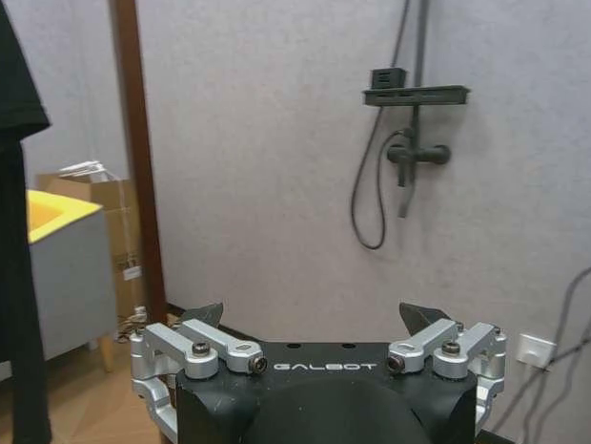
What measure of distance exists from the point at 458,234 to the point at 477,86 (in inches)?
16.67

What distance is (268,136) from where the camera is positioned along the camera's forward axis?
145.4 centimetres

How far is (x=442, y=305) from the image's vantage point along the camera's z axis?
119.0cm

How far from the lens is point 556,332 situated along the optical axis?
40.51 inches

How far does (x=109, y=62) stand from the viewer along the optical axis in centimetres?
191.1

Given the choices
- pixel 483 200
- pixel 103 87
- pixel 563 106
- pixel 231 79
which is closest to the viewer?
pixel 563 106

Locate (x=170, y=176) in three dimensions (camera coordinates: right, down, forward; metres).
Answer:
(-0.618, -0.226, 1.834)

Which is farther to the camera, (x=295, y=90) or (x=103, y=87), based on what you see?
(x=103, y=87)

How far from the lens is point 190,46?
1.588 metres

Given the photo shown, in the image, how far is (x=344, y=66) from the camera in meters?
1.223

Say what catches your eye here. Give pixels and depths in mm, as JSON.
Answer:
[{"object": "knob-topped post", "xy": [137, 136], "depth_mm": 686}]

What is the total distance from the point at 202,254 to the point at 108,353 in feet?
1.919

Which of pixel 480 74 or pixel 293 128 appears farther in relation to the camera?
pixel 293 128

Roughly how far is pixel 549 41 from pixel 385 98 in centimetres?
40.6

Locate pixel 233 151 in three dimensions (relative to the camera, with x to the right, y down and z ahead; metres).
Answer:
(-0.263, -0.298, 1.574)

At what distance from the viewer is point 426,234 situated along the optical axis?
46.51 inches

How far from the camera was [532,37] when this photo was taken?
0.932 meters

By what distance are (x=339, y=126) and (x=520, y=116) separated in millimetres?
535
